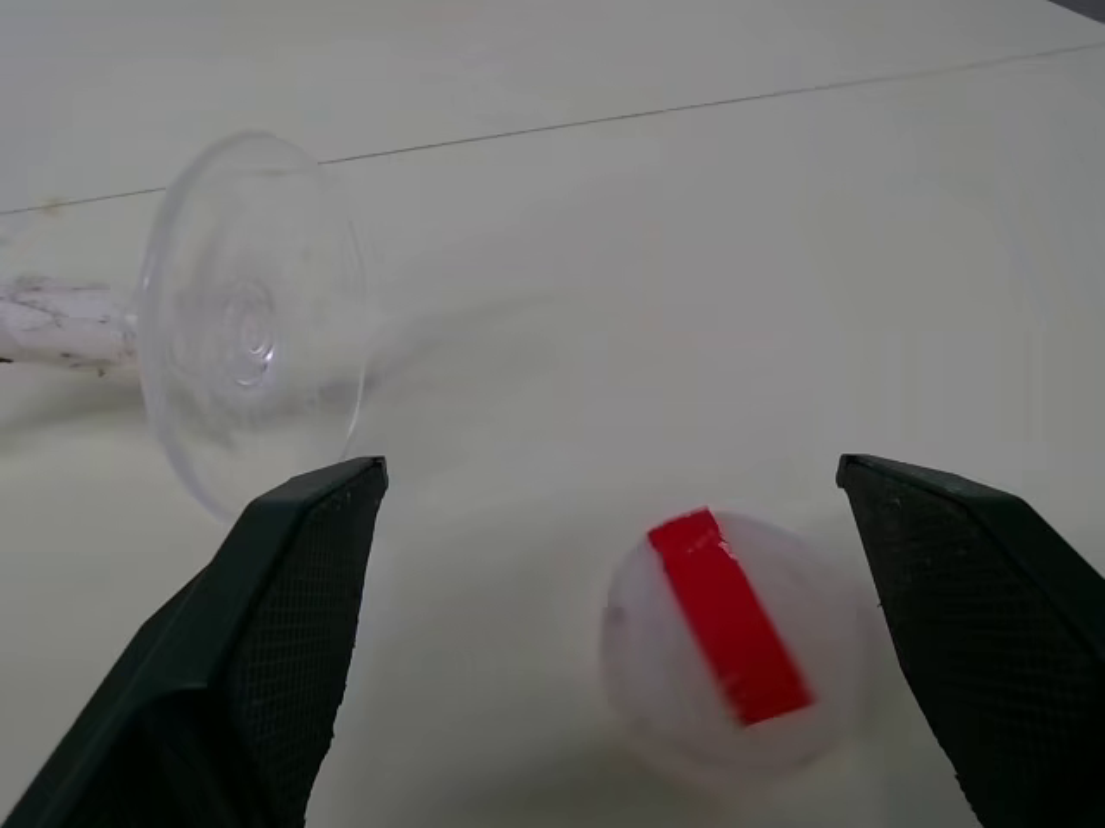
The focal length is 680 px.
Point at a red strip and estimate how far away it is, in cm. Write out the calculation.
Position in the image: (732, 635)
Endpoints: (692, 635), (760, 602)
Span in the image = √((760 − 692)² + (635 − 602)²) = 76 px
True span ≈ 1.1 cm
Distance = focal length × true span ÷ span in the image = 680 × 1.1 ÷ 76 = 9.8 cm
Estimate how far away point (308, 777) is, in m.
0.071
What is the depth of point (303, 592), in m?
0.070
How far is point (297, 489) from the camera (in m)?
0.081
